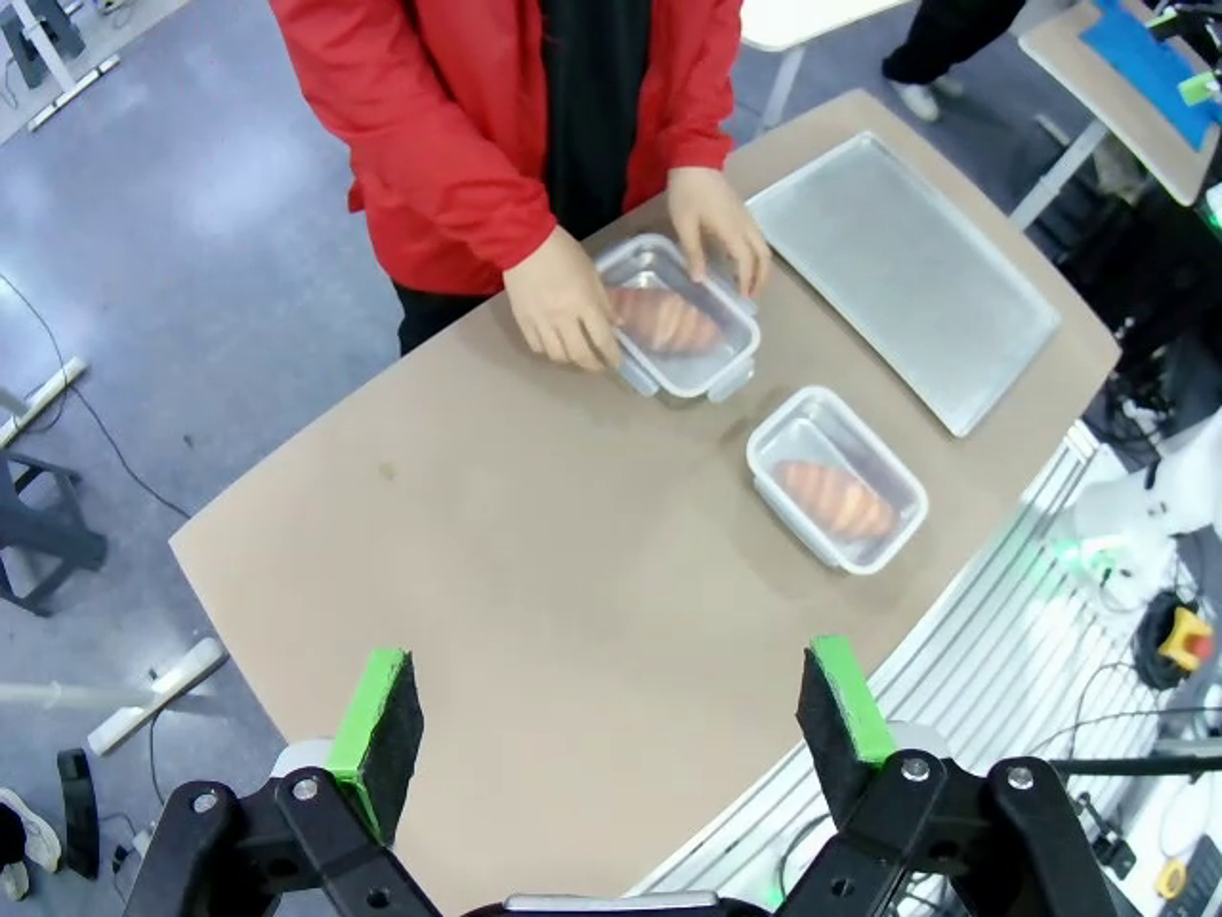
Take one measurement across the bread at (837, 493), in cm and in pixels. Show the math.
Actual size ~ 6.4 cm
Endpoints: (815, 522), (852, 475)
Apparent size = sqrt((852 - 815)**2 + (522 - 475)**2) = 60 px
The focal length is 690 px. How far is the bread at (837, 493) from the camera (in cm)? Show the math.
Distance from the camera = focal length * actual size / apparent size = 690 * 6.4 / 60 = 73.6 cm
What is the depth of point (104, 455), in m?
1.558
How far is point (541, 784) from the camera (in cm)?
63.1
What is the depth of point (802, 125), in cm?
92.6
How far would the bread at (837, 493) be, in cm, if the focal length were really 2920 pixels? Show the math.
Distance from the camera = focal length * actual size / apparent size = 2920 * 6.4 / 60 = 311.5 cm
